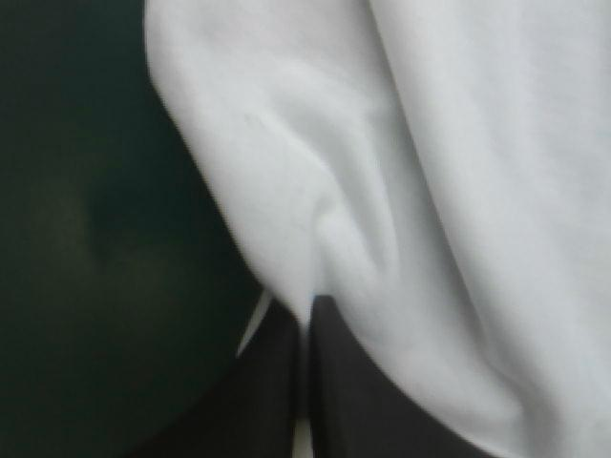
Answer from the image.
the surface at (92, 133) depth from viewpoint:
11.0 cm
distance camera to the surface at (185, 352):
12.9 cm
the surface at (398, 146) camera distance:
11.6 cm
